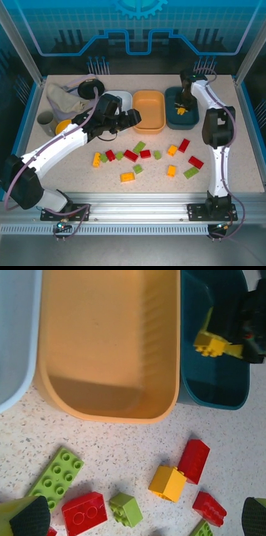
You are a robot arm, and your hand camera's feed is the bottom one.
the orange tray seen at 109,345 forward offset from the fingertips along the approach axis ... 25 cm
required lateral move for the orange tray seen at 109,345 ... Left
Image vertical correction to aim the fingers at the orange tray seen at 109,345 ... Up
